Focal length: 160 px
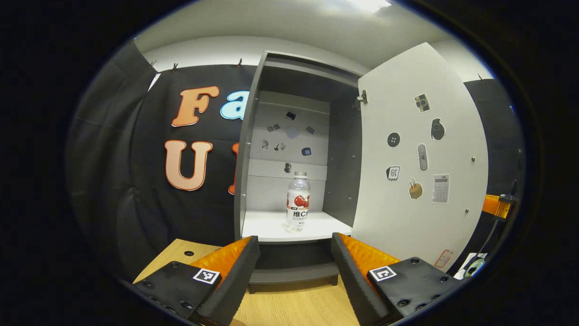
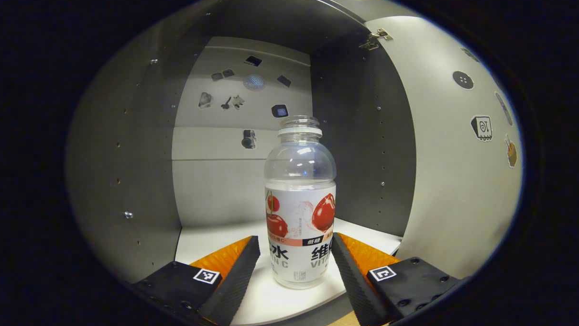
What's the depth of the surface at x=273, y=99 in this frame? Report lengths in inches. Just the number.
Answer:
14.6
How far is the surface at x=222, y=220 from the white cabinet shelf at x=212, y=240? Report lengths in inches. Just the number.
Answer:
3.2
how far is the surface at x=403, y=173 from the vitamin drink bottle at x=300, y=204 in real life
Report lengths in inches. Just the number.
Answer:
8.4
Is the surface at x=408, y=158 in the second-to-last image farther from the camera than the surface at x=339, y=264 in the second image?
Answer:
yes
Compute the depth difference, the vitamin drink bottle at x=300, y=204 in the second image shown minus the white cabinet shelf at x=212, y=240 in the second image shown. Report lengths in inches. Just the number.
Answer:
-4.7
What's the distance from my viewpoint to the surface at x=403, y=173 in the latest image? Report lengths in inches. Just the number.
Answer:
8.1
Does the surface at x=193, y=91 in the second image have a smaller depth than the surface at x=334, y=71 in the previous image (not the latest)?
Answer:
yes
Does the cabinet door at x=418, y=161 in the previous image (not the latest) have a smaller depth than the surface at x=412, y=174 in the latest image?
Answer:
no
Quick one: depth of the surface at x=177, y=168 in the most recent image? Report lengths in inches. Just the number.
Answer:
10.0
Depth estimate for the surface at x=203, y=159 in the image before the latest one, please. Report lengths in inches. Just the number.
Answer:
28.8
